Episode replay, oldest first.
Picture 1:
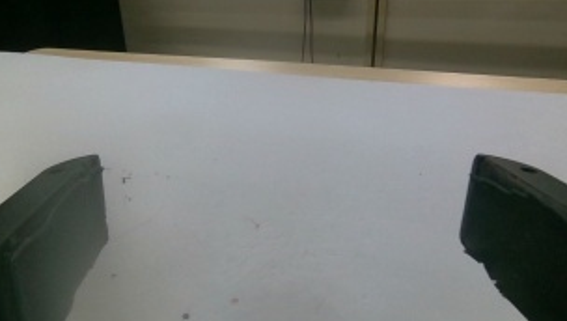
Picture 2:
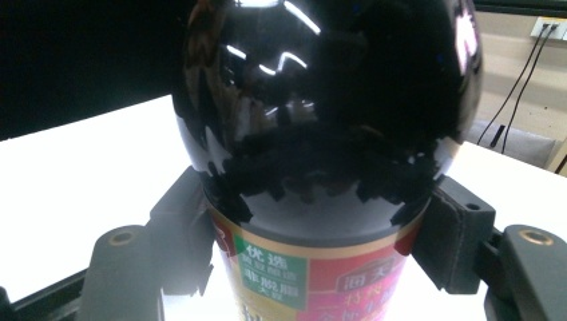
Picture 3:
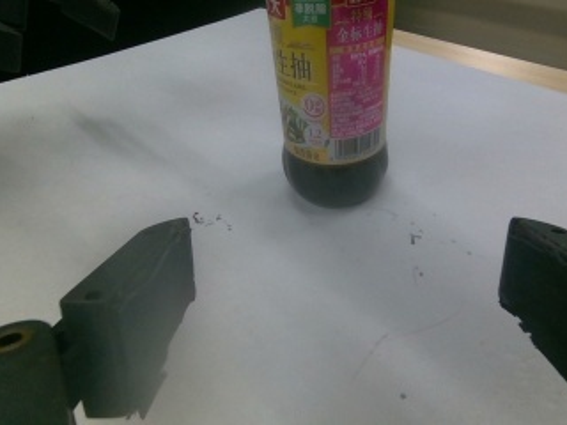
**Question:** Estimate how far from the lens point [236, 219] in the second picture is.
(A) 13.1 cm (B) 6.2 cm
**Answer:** B

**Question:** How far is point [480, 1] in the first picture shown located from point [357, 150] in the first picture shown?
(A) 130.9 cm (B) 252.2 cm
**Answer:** A

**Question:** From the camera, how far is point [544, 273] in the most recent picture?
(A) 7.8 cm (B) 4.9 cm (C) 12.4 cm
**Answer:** A

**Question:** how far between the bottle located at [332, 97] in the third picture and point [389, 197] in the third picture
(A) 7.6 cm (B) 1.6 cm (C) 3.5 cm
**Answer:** A

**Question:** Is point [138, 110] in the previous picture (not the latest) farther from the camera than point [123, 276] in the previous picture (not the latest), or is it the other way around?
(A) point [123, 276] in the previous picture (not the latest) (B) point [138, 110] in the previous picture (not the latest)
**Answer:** B

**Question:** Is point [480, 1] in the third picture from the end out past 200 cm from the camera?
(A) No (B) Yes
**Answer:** A

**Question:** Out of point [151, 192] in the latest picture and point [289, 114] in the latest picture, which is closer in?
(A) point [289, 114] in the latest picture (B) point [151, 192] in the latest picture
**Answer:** A

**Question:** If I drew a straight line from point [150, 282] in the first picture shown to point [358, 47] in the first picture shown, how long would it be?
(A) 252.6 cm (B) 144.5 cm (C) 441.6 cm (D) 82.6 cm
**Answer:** B

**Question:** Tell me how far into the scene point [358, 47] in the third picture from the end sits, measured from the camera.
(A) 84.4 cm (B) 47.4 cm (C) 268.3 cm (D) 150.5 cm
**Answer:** D

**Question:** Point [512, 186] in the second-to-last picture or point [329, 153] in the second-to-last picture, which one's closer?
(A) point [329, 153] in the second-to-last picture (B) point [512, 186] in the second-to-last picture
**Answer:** A

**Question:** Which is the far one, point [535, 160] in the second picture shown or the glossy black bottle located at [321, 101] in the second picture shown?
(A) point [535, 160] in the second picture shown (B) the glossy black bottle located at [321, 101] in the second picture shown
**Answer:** A

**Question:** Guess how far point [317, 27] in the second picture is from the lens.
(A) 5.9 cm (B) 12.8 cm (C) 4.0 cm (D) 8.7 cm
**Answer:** C

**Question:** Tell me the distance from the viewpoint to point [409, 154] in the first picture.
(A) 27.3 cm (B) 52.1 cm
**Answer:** A

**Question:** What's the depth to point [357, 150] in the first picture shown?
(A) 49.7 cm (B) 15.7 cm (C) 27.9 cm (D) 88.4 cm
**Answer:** C

